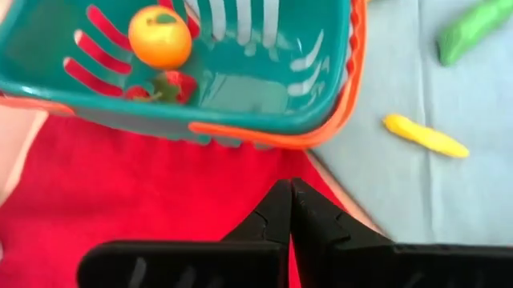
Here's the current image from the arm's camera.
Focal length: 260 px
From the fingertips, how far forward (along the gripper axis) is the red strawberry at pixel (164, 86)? 131 mm.
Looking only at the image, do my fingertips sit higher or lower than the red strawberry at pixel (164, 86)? Lower.
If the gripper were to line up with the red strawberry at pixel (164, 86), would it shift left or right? Left.
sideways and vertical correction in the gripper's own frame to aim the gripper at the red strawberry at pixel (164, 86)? Left 92 mm; up 28 mm.
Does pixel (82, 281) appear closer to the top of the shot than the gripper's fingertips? No.
